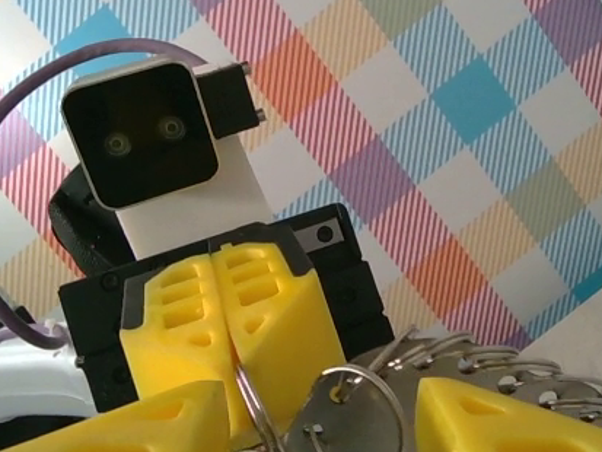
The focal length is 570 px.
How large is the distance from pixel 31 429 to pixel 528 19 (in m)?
0.732

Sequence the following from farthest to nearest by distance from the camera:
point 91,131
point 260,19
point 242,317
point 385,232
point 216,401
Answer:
point 385,232
point 260,19
point 91,131
point 242,317
point 216,401

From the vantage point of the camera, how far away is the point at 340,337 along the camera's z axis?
199 mm

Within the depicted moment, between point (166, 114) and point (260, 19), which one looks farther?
point (260, 19)

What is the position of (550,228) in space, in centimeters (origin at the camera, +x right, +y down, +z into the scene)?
(35.1, 0.3, 79.9)

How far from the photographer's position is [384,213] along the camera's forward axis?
78.0 centimetres

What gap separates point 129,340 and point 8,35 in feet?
2.374

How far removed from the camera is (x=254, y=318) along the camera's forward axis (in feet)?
0.431

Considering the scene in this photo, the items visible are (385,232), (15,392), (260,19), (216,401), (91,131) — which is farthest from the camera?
(385,232)

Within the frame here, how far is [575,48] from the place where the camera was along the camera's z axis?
75.4 centimetres

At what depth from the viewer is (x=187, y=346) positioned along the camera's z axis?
127 millimetres

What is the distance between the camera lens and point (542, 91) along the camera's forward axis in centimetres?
76.3

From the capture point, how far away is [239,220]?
0.686ft

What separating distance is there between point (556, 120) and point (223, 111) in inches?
27.56

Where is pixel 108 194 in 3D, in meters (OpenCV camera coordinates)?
(-0.063, -0.010, 0.187)

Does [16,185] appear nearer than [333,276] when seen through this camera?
No

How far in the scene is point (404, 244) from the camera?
78.9cm

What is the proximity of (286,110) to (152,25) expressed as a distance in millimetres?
203

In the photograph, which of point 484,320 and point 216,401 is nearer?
point 216,401

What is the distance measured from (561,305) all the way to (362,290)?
2.362 feet

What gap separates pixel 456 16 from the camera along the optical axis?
2.426ft

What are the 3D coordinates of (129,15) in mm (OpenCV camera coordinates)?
(-220, -270, 721)

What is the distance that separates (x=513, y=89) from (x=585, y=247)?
9.80 inches
